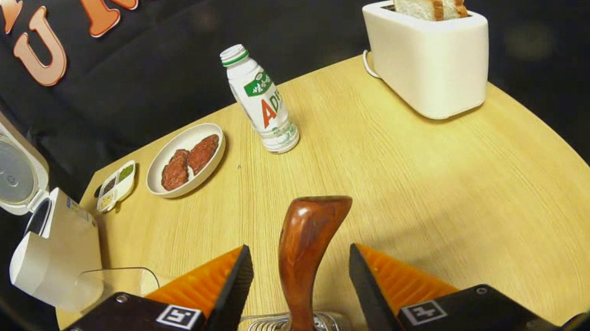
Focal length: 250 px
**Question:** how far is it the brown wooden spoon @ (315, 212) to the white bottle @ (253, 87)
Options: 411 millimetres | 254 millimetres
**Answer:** 254 millimetres

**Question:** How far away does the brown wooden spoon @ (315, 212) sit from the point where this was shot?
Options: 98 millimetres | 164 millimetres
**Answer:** 98 millimetres

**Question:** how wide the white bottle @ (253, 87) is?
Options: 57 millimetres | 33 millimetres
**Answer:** 57 millimetres

